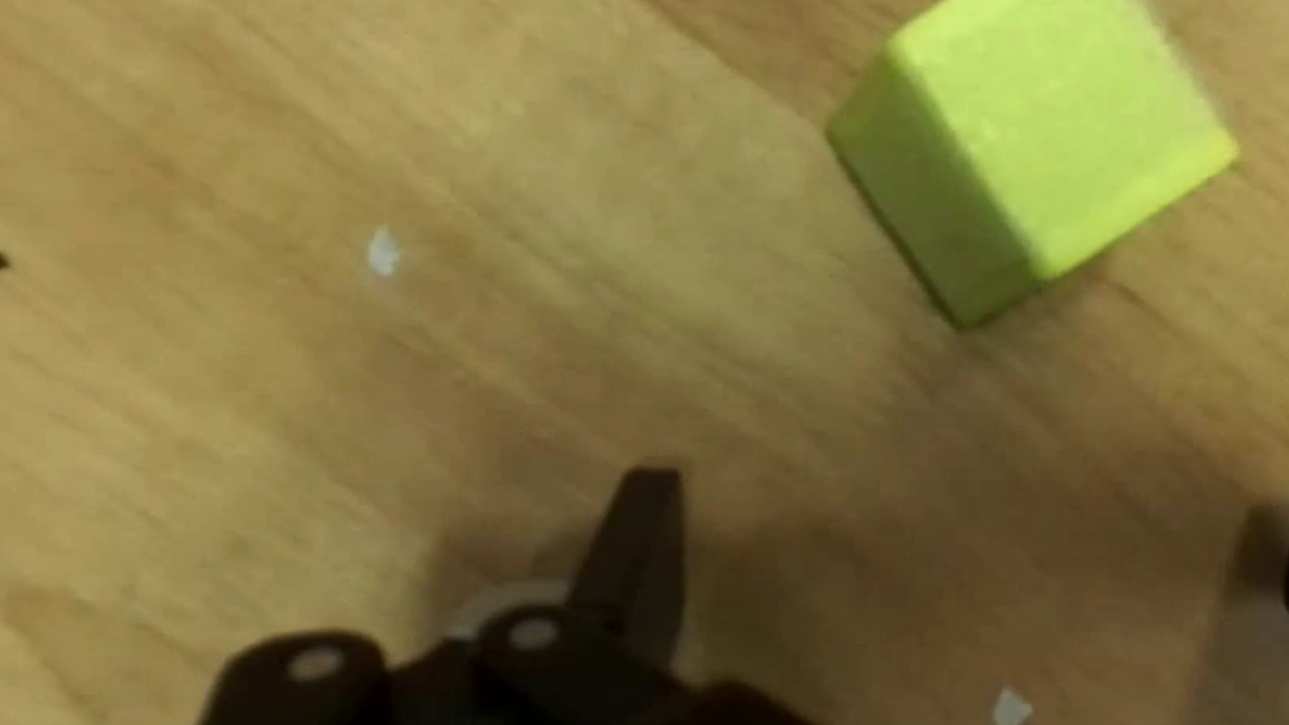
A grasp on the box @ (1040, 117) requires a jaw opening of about 0.043 metres.
